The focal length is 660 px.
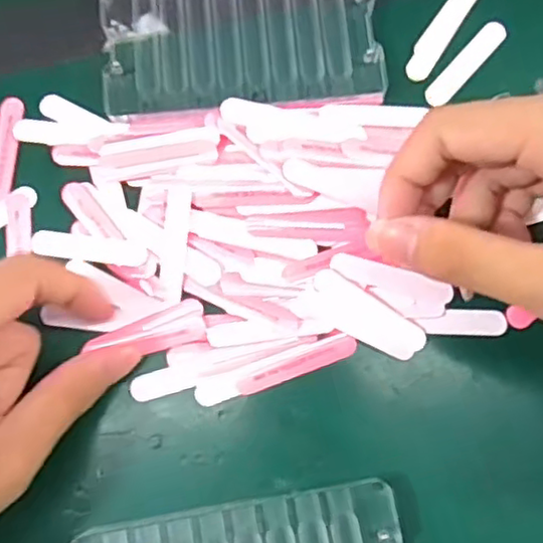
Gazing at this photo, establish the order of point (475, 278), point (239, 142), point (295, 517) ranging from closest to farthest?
point (475, 278), point (295, 517), point (239, 142)

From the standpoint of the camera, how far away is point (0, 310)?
0.711 ft

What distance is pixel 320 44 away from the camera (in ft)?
0.948

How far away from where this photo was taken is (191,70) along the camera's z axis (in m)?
0.285

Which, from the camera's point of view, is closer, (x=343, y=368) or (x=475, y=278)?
(x=475, y=278)

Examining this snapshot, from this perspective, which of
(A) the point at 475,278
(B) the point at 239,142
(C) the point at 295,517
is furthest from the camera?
(B) the point at 239,142

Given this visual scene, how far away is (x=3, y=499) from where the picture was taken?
22.0 cm

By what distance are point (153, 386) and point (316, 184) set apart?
0.348 ft

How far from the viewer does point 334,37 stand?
0.950ft

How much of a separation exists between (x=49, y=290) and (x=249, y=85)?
12.1 centimetres

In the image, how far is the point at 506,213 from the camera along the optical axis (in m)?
0.264

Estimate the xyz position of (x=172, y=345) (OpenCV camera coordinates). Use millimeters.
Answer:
(-40, 30, 267)

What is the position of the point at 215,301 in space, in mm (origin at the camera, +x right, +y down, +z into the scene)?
(-23, 12, 270)

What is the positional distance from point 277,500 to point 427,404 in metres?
0.070

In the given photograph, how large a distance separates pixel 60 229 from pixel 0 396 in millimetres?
78

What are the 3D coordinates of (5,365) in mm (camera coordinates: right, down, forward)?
(-96, 34, 236)

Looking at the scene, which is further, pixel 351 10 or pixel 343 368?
pixel 351 10

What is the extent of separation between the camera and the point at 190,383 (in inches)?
10.38

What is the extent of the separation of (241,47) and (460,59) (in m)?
0.100

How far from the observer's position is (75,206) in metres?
0.281

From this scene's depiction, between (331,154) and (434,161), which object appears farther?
(331,154)

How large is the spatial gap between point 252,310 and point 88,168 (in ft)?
0.312

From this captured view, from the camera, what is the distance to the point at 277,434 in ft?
0.862
